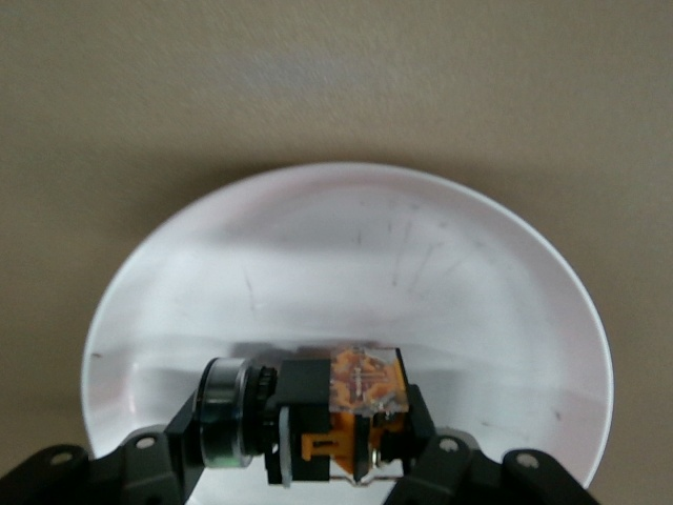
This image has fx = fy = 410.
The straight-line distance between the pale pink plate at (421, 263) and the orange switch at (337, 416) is 0.057 m.
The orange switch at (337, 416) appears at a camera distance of 0.116 m.
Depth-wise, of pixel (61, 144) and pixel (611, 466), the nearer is pixel (61, 144).
